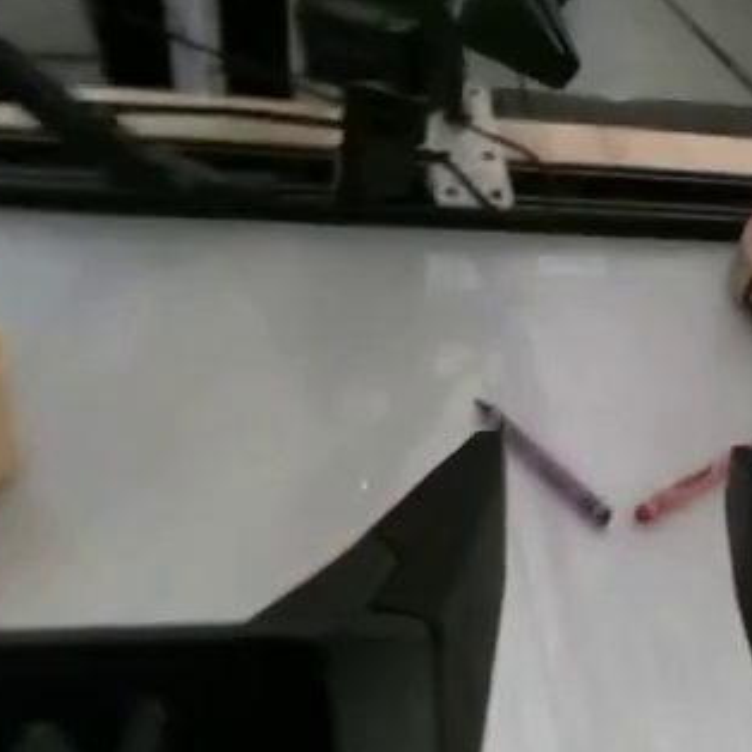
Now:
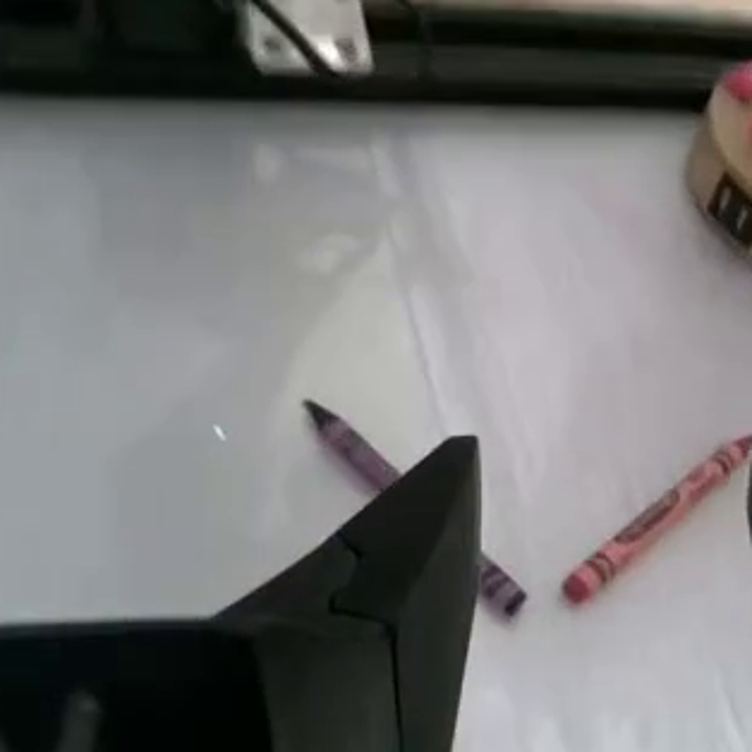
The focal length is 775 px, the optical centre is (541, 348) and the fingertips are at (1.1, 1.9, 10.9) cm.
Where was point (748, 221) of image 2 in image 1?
out of view
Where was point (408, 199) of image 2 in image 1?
[533, 294]
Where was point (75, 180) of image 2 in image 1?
[310, 278]
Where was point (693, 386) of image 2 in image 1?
[718, 412]
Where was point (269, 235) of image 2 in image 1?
[442, 312]
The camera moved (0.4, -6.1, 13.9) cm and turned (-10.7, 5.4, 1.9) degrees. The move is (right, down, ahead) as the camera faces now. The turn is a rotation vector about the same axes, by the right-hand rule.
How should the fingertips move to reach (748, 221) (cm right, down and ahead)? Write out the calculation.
Same point in image 1: out of view, so can't triangulate
Estimated depth ≈ 32.7 cm
Right of the camera = (x - centre x) × depth / focal length = (748 - 541) × 32.7 / 775 = 8.7 cm
Down from the camera = (y - centre y) × depth / focal length = (221 - 348) × 32.7 / 775 = -5.4 cm
From the fingertips = (right, down, depth) - fingertips = (8.7, -5.4, 32.7) - (1.1, 1.9, 10.9) = (7.6, -7.3, 21.8) cm
Between the fingers? no
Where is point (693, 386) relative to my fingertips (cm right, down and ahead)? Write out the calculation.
Same point in image 1: (718, 412)
Lens distortion: small
Without the rotation = (718, 412) rotated by (10.7, -5.4, -1.9) degrees = (642, 262)
Disparity in y = 262 - 386 = -124 px
Pixels from centre = 262 - 348 = -86 px
Depth = (focal length × move down - pixels from centre × move ahead) / disparity = (775 × (-6.1) - (-86) × 13.9) / (-124) = (-4727.5 - (-1195.4)) / (-124) = -3532.1 / (-124) = 28.5 cm
Right of the camera = (x - centre x) × depth / focal length = (693 - 541) × 28.5 / 775 = 5.6 cm
Down from the camera = (y - centre y) × depth / focal length = (386 - 348) × 28.5 / 775 = 1.4 cm
From the fingertips = (right, down, depth) - fingertips = (5.6, 1.4, 28.5) - (1.1, 1.9, 10.9) = (4.5, -0.5, 17.6) cm
Between the fingers? no
